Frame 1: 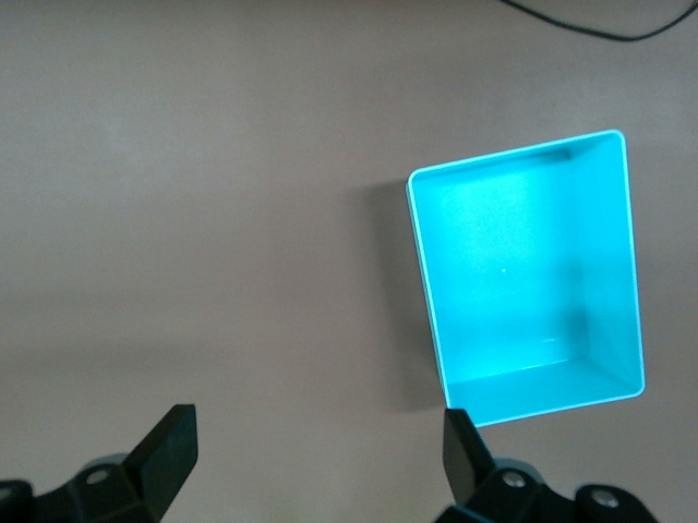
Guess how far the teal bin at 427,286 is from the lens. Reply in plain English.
About 50.9 centimetres from the camera.

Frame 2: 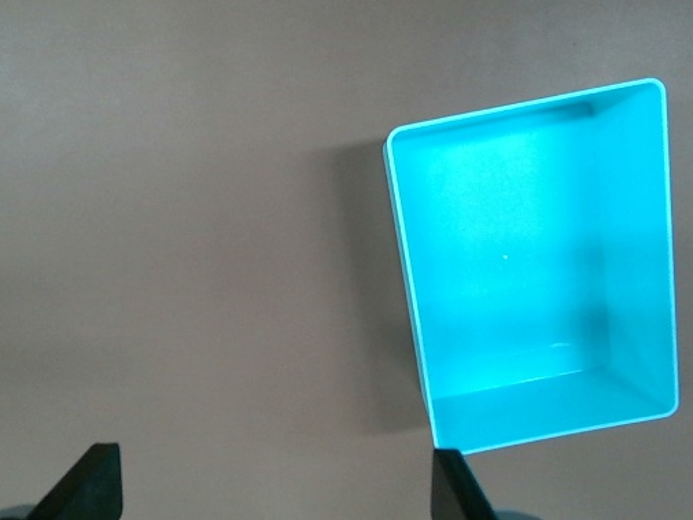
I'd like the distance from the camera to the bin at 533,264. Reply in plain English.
Approximately 59.2 centimetres.

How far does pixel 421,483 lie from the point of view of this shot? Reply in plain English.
It's 63.3 centimetres away.

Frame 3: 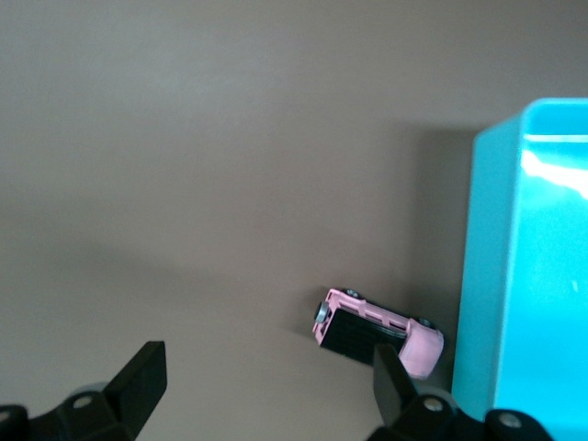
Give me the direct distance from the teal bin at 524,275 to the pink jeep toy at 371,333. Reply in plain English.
Straight line: 17.3 centimetres.

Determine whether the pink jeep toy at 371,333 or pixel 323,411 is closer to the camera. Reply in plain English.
The pink jeep toy at 371,333 is closest.

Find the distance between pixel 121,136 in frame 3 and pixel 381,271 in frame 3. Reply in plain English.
Best guess: 29.9 centimetres.

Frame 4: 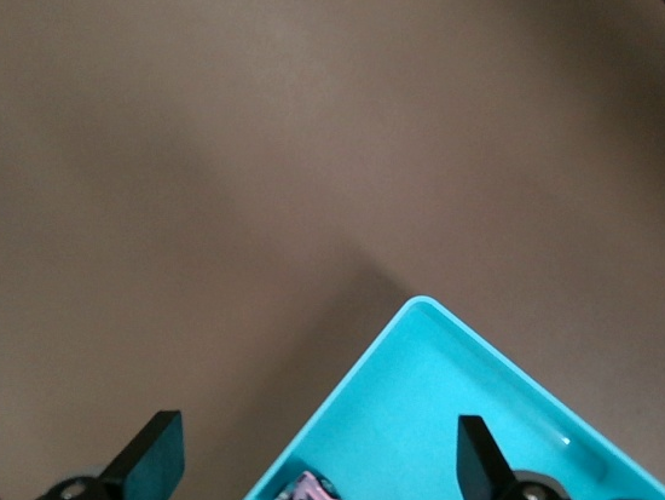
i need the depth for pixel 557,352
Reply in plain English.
It's 39.3 centimetres away.

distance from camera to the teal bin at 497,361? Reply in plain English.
Roughly 34.9 centimetres.

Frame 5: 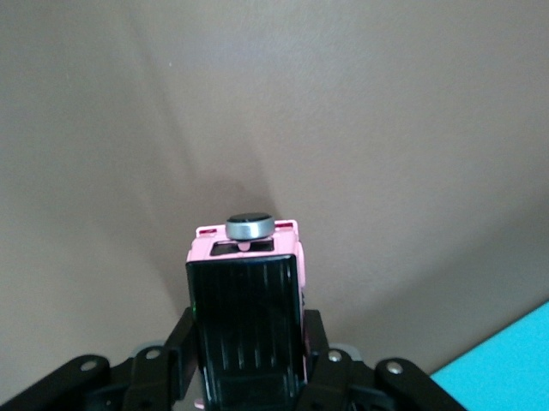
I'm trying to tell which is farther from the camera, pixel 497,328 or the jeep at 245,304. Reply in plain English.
The more distant is pixel 497,328.

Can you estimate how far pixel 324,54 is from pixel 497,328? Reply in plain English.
18.3 centimetres or so.

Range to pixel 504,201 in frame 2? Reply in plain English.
Approximately 57.7 centimetres.

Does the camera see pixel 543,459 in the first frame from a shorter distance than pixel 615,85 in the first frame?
no

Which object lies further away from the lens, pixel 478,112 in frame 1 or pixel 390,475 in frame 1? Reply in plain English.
Pixel 390,475 in frame 1 is deeper.

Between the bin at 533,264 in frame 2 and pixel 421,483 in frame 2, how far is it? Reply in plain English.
They're about 28.8 centimetres apart.

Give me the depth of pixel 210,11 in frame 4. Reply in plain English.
Close to 45.0 centimetres.

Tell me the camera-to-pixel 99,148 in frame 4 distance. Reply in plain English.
44.9 centimetres.

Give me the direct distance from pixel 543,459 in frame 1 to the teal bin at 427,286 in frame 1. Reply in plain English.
About 35.1 centimetres apart.

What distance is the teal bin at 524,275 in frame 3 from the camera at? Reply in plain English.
The camera is 35.4 centimetres from the teal bin at 524,275 in frame 3.

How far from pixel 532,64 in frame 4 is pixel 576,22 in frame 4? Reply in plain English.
5.7 centimetres

